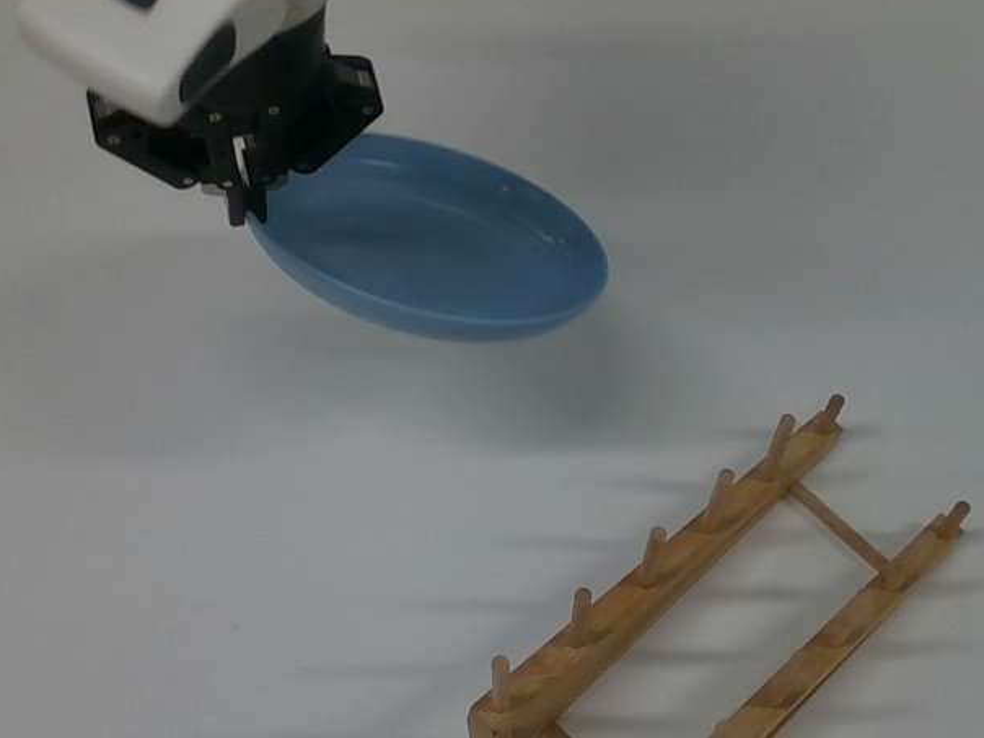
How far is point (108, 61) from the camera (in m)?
0.502
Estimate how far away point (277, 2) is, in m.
0.528
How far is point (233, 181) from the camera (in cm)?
68.0
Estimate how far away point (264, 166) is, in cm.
67.5
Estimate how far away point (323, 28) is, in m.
0.587
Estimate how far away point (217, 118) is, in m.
0.622
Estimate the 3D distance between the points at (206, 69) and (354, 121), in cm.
14.4
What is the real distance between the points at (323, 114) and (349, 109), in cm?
1.9
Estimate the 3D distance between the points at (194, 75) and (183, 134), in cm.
16.2
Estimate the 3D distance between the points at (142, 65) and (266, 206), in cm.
21.3
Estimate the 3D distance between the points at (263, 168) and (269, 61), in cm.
11.0
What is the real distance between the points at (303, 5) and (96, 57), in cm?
8.2
